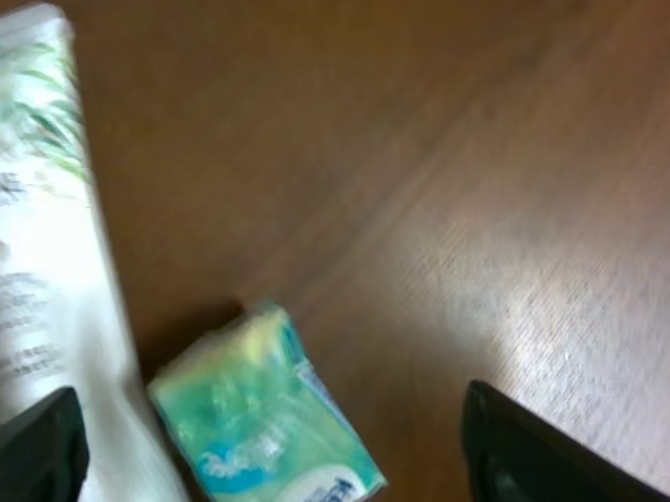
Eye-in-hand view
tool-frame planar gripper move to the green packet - left by 0.3 cm, down by 4.2 cm
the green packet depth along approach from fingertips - 3.3 cm
